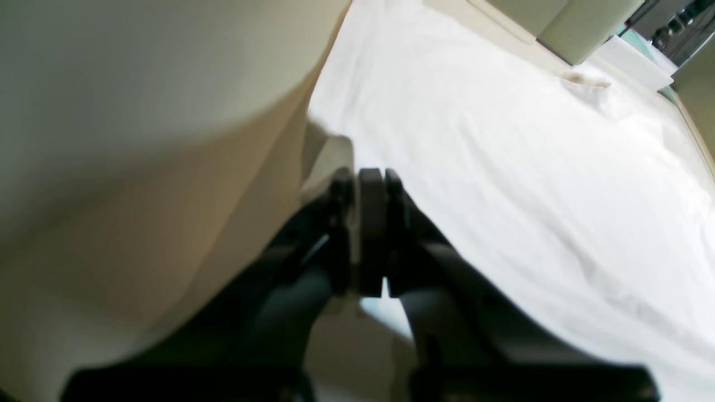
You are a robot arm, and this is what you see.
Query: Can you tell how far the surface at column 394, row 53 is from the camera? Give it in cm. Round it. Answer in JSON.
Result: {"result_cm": 36}
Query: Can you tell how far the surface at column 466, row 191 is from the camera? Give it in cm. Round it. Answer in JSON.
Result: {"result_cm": 28}
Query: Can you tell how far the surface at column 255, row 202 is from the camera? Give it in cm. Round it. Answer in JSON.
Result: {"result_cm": 20}
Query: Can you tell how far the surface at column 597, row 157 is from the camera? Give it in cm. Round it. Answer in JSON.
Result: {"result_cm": 41}
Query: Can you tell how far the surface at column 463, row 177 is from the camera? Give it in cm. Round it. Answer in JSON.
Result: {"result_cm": 29}
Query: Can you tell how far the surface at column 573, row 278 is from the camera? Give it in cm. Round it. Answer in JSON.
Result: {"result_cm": 27}
